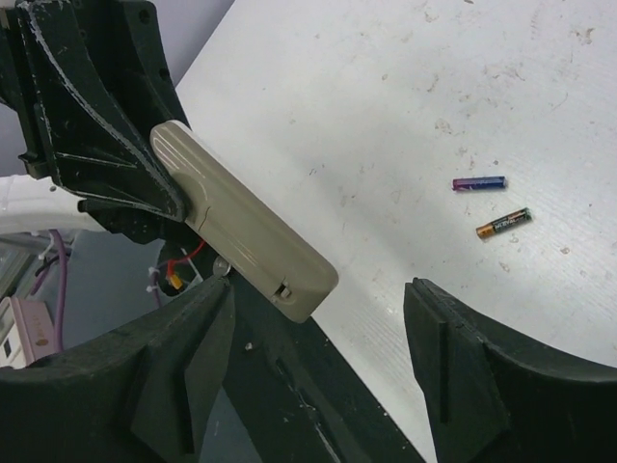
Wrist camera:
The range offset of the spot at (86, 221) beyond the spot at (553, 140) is 12 centimeters.
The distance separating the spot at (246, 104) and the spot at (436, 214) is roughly 33 centimeters.
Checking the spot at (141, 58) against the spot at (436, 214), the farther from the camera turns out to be the spot at (436, 214).
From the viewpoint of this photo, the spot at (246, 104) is 58 centimeters away.
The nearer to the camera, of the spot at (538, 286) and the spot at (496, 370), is the spot at (496, 370).
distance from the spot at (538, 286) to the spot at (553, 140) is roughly 12 centimeters
